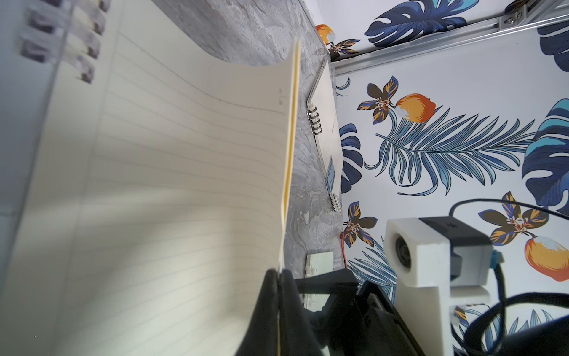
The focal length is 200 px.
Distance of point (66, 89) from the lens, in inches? 2.8 in
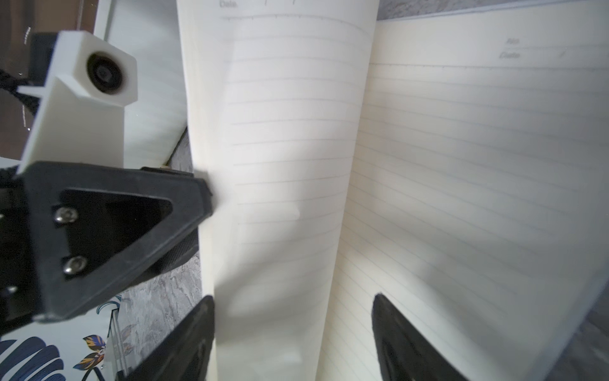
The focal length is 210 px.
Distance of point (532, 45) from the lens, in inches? 3.7 in
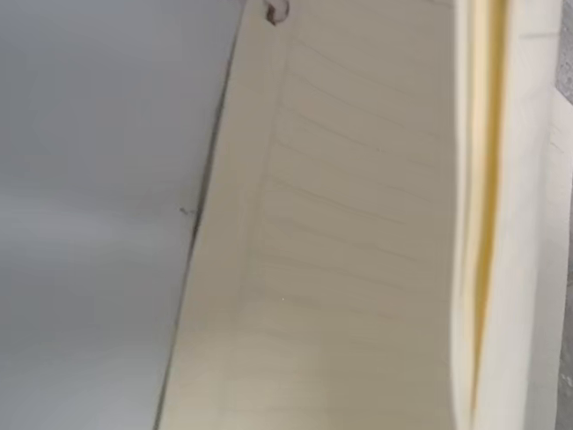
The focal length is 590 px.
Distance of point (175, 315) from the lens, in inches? 5.4 in
